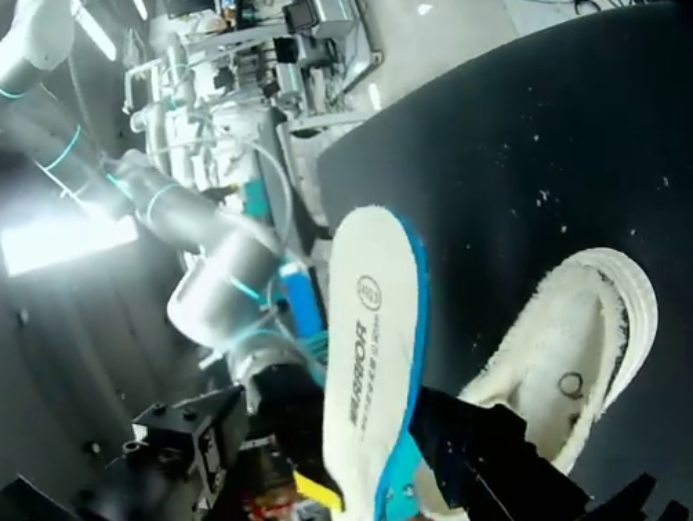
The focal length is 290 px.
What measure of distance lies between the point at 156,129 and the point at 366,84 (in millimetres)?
1316

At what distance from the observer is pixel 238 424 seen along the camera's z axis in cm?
8.9

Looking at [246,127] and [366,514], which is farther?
[246,127]

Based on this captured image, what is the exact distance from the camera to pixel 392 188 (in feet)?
1.148

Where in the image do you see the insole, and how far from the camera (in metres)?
(367, 365), 0.105 metres

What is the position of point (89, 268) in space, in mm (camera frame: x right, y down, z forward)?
(-2930, 7, 2377)

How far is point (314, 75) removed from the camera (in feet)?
7.986

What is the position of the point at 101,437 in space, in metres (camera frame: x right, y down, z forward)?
(-2.492, 1.743, 1.751)

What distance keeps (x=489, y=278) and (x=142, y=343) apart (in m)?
4.355

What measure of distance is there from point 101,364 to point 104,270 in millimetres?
1175

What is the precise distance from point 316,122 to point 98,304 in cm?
317.8

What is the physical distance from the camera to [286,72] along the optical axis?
252.8cm

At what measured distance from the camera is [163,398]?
3277 mm

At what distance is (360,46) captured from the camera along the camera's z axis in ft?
4.685

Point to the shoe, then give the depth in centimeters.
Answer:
(568, 350), 14.3 centimeters

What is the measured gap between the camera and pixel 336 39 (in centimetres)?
158.5

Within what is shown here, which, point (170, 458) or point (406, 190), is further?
point (406, 190)

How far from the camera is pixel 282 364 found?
30.4 centimetres

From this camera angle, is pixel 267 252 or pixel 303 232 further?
pixel 303 232
